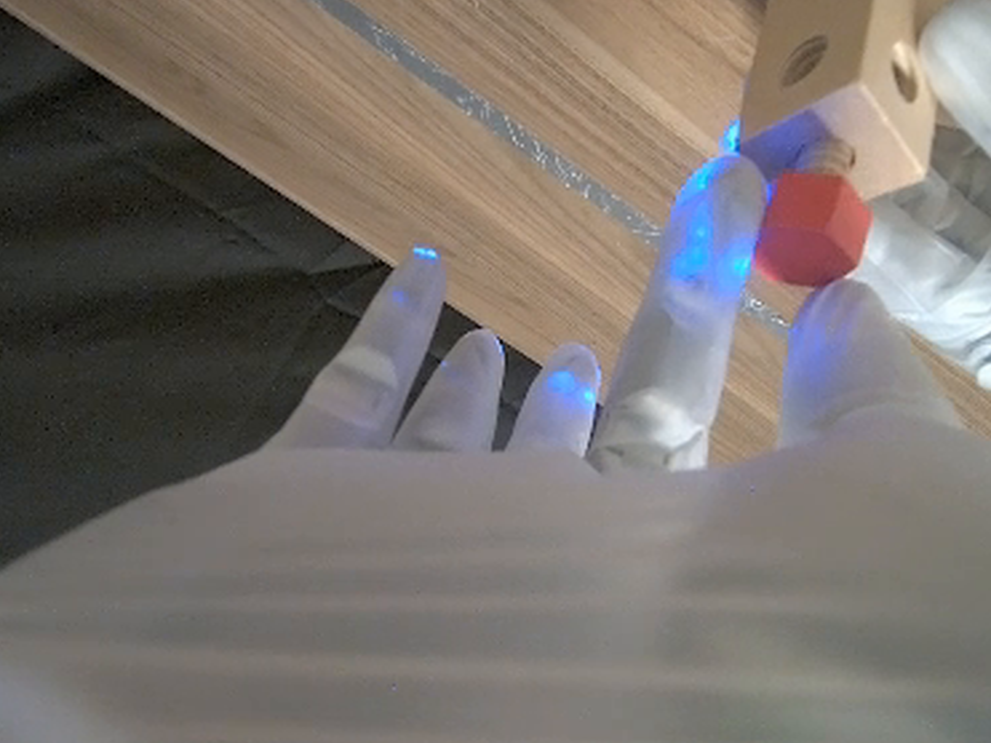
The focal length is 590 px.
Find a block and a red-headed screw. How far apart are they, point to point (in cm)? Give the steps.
Block: at (845, 25), depth ≈ 12.9 cm
Red-headed screw: at (816, 223), depth ≈ 12.2 cm
Gap in the image plane ≈ 4.3 cm
Depth gap = 12.9 - 12.2 = 0.7 cm
Distance = √(gap in the image plane² + depth gap²) = √(4.3² + 0.7²) = 4.4 cm
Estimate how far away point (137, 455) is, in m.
0.498
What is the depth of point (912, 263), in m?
0.165
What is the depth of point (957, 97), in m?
0.126
